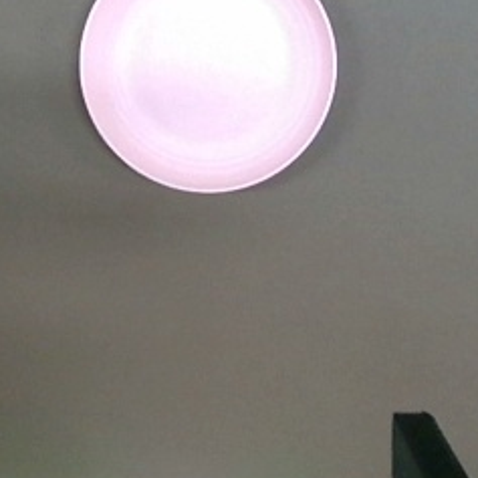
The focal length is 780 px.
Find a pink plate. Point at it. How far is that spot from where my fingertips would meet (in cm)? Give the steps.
Where the fingertips would meet: at (163, 428), depth ≈ 16.4 cm
Pink plate: at (206, 49), depth ≈ 60.5 cm
Ahead = object depth − fingertip depth = 60.5 − 16.4 = 44.1 cm
Right of the fingertips ≈ 0.5 cm
Down from the fingertips ≈ -13.3 cm
Straight-line distance = √(ahead² + right² + down²) = √(44.1² + 0.5² + (-13.3)²) = 46.1 cm
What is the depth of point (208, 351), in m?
0.671
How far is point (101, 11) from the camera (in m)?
0.591
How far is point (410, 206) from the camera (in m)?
0.635
